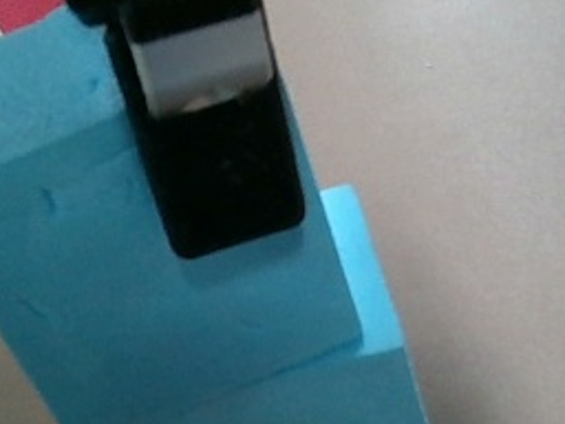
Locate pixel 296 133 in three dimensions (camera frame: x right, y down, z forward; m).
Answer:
(0.002, -0.012, 0.132)

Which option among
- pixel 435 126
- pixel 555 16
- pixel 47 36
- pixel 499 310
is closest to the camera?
pixel 47 36

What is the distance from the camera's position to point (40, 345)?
0.482 ft

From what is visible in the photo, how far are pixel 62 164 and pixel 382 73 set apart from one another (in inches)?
10.09

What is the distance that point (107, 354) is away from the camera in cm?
15.1

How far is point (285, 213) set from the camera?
0.132 metres

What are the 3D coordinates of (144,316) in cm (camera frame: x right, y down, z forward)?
(-2.4, 1.8, 14.7)

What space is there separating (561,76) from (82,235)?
243 mm

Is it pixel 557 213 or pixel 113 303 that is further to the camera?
pixel 557 213

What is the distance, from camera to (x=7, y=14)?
0.475m

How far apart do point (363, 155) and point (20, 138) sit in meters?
0.207

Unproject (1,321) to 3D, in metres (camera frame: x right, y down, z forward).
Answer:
(-0.047, 0.018, 0.142)

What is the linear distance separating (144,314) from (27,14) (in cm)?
37.0

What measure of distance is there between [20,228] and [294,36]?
305 mm

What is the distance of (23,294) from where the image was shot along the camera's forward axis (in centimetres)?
14.0

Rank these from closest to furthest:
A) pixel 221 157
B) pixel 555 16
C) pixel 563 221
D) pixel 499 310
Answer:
pixel 221 157
pixel 499 310
pixel 563 221
pixel 555 16

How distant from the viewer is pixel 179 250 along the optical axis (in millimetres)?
133

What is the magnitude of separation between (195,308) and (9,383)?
0.156 meters

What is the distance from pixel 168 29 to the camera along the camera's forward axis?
111 millimetres

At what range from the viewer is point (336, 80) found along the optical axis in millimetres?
376

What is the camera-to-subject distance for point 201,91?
0.382 feet

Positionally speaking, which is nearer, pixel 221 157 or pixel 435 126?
pixel 221 157

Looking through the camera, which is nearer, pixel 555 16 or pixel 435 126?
pixel 435 126
